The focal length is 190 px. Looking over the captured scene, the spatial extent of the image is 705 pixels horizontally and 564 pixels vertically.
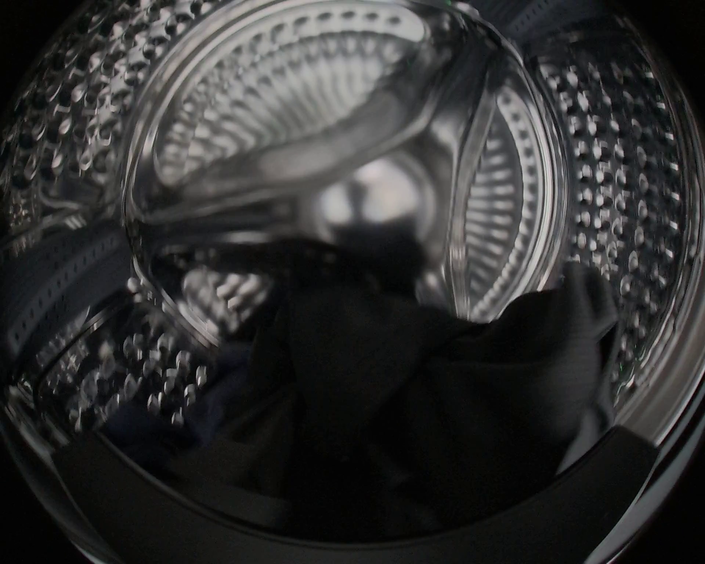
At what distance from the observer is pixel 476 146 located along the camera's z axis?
0.372ft

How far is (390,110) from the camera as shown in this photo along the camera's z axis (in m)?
0.096

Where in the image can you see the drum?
(609, 146)

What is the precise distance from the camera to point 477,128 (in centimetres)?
10.6

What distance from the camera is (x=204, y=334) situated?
0.611 feet

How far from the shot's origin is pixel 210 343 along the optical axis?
0.189 metres

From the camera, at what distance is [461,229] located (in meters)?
0.142

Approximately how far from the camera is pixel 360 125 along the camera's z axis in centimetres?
10.2

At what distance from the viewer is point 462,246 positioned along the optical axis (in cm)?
14.9
